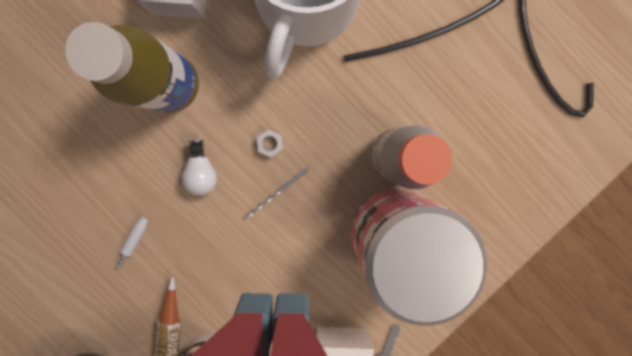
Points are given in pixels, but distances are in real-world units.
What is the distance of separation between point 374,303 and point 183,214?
176mm

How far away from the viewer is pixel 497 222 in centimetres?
39.0

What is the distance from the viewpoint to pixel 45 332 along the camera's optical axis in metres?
0.392

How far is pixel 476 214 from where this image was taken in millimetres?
390

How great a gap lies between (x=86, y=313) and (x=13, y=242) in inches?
3.28

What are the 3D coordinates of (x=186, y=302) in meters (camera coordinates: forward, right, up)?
(0.392, -0.108, -0.103)

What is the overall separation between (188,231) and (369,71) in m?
0.198

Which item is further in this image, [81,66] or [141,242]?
[141,242]

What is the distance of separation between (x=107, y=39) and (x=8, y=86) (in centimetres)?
19.0

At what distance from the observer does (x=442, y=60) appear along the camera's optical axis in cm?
38.0

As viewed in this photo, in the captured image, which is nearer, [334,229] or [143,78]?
[143,78]

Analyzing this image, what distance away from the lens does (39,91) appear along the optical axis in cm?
37.7

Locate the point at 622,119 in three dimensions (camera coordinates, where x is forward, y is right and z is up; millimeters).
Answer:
(385, 252, 48)

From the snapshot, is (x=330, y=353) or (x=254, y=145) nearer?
(x=330, y=353)

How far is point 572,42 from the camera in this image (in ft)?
1.246

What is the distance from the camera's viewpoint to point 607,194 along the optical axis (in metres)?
1.228

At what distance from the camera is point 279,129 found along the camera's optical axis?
38.2 cm
